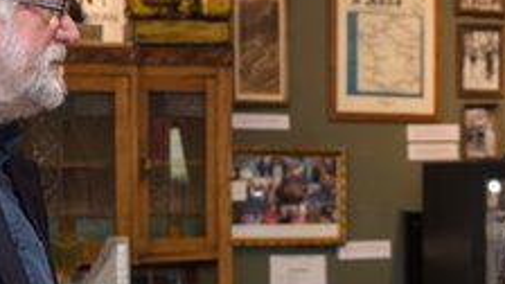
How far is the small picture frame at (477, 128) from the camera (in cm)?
606.6
